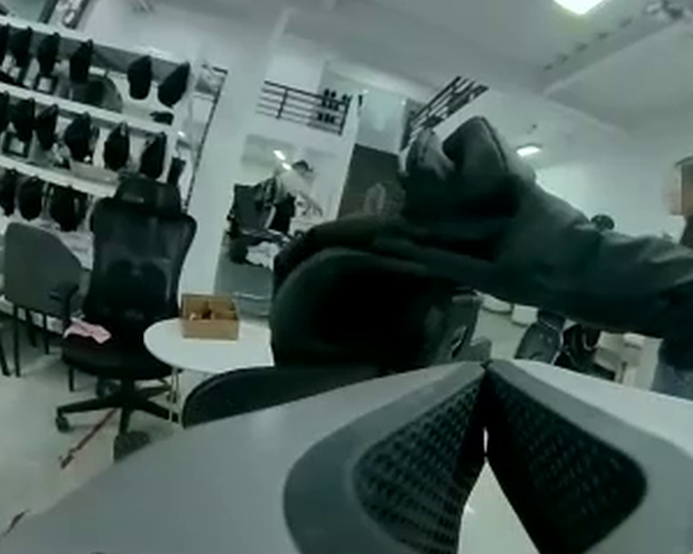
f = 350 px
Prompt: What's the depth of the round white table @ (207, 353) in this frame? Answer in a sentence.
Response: The camera depth at the round white table @ (207, 353) is 1.24 m.

